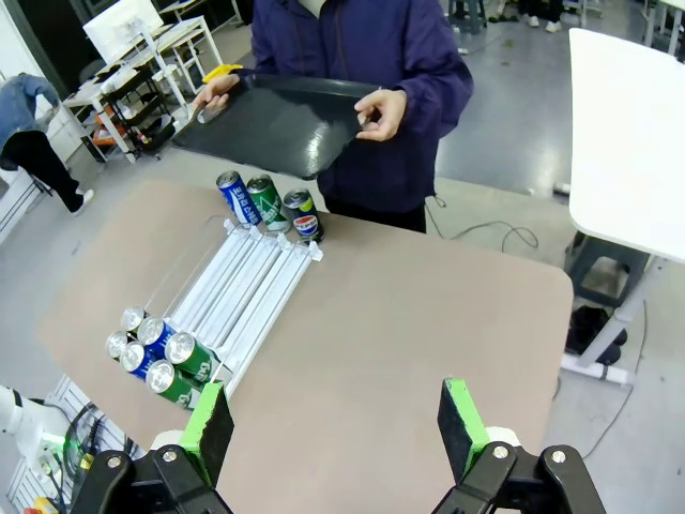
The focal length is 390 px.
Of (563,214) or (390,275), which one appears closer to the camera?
(390,275)

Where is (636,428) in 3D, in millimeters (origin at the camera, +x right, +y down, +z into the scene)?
(1136, 627, 1106)

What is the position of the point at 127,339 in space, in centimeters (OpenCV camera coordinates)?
(-36.8, 12.5, 58.8)

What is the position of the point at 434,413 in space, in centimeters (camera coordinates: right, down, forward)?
(13.4, 21.7, 53.8)

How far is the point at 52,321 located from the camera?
0.841 meters

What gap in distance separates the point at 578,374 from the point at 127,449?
153.8 cm

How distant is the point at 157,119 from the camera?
2879 mm

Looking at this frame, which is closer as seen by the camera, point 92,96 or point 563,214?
point 563,214

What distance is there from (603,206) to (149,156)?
10.122ft

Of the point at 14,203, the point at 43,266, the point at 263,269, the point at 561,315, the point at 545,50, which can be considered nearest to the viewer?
the point at 561,315

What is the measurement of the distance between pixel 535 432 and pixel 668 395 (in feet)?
4.138

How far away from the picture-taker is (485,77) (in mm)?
2553

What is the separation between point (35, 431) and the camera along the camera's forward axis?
2.243ft

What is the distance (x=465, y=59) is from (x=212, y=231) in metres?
2.824

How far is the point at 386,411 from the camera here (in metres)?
0.557

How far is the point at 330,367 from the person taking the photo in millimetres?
617

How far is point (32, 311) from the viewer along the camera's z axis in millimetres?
2142

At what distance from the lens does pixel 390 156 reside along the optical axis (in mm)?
784

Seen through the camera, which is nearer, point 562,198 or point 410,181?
point 410,181

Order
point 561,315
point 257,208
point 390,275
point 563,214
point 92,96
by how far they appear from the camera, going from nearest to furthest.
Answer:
point 561,315 → point 390,275 → point 257,208 → point 563,214 → point 92,96

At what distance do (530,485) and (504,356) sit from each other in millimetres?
524

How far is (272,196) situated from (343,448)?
47.0 cm

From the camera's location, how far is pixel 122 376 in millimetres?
694
